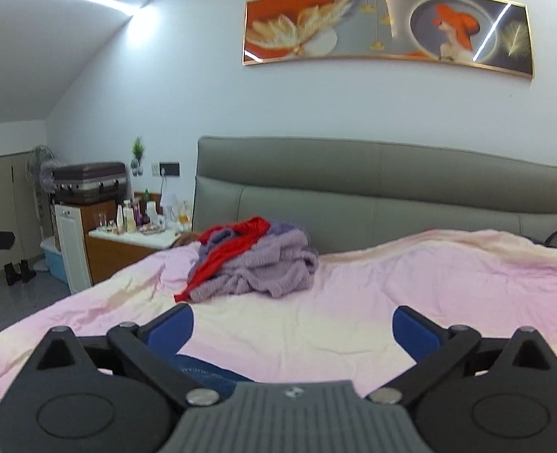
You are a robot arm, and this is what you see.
Give me the range from the camera to the spot at (203,373). Reply in plain English.
0.575 m or so.
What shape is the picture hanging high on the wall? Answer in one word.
Rectangular
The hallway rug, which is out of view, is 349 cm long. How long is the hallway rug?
The hallway rug is 349 cm long.
Is the surface at (124,260) farther from the camera than the bed at (444,286)? (Y/N)
Y
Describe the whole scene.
This is a bedroom with a large bed covered in a pale pink and cream sheet, with a padded grey headboard behind it. A bundle of red and greyish-purple fabric lies on the bed, and a wide picture hangs on the white wall above. To the left is a bedside surface crowded with bottles, and dark gripper parts with blue pads fill the bottom of the view.
I'm wondering how far the surface at (258,80) is from the spot at (203,373). Reply in plain English.
It's about 1.352 m.
Which is nearer to the camera, would you say: the surface at (163,223) or the surface at (431,149)? Reply in plain English.
the surface at (431,149)
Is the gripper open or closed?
The gripper is open.
